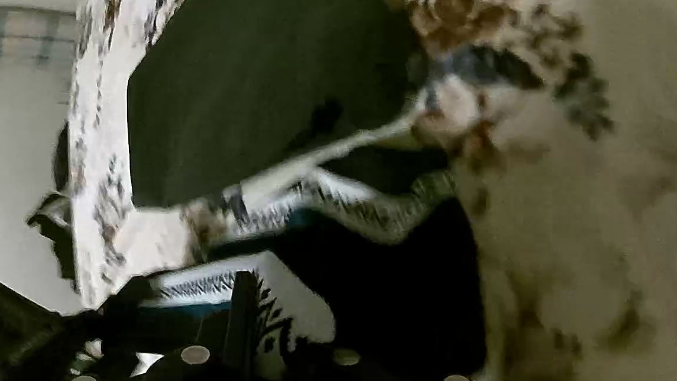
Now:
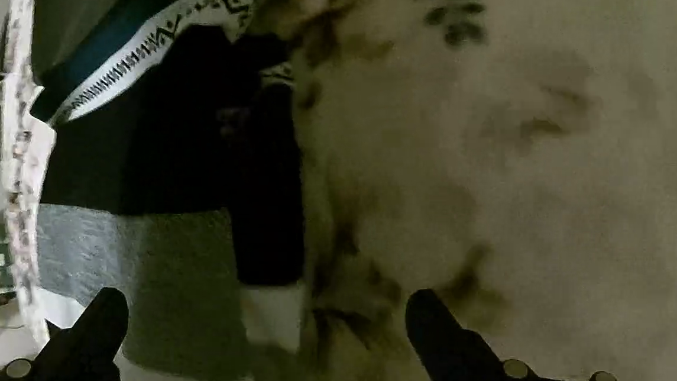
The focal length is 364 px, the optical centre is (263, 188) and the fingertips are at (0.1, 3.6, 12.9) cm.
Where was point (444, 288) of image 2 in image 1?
[612, 333]
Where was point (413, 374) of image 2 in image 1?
out of view
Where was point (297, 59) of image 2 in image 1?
[460, 168]
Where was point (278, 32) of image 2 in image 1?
[438, 143]
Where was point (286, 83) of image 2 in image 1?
[455, 194]
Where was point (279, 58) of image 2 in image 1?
[441, 166]
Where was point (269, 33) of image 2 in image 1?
[429, 146]
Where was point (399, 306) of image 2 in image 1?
[581, 360]
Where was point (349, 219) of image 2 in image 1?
[531, 301]
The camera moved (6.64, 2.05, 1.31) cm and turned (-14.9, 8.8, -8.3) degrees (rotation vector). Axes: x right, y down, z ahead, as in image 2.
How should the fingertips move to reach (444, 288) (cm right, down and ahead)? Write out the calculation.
In image 1: (612, 333)
Lens distortion: too large to triangulate
Depth by eye ≈ 13.1 cm
Right of the camera ≈ 7.3 cm
Down from the camera ≈ 4.1 cm
From the fingertips = (right, down, depth) − fingertips = (7.3, 4.1, 13.1) − (0.1, 3.6, 12.9) = (7.2, 0.5, 0.2) cm
If I closed now, would that point be between the fingertips? no
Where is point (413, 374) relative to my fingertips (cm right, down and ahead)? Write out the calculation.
In image 1: out of view, so can't triangulate
Depth by eye ≈ 13.9 cm
Right of the camera ≈ 6.8 cm
Down from the camera ≈ 8.4 cm
From the fingertips = (right, down, depth) − fingertips = (6.8, 8.4, 13.9) − (0.1, 3.6, 12.9) = (6.7, 4.8, 1.0) cm
If I closed now, would that point be between the fingertips? no
